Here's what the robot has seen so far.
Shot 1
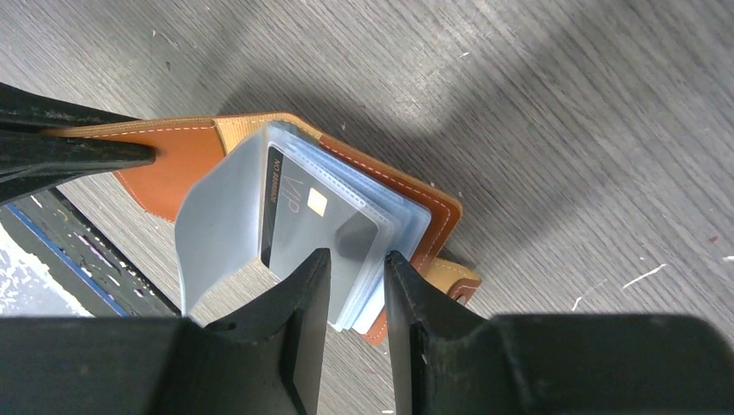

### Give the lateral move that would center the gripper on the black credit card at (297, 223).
left: 2.4 cm

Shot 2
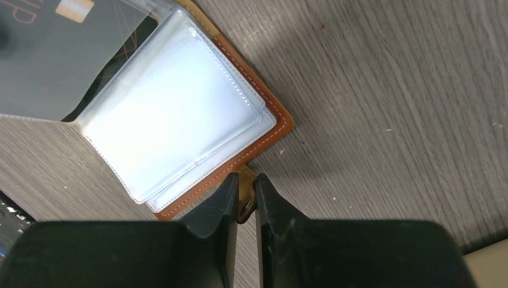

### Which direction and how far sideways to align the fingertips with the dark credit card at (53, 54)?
left: 7.5 cm

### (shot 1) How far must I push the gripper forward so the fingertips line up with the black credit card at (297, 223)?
1.5 cm

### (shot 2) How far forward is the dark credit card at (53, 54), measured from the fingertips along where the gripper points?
1.1 cm

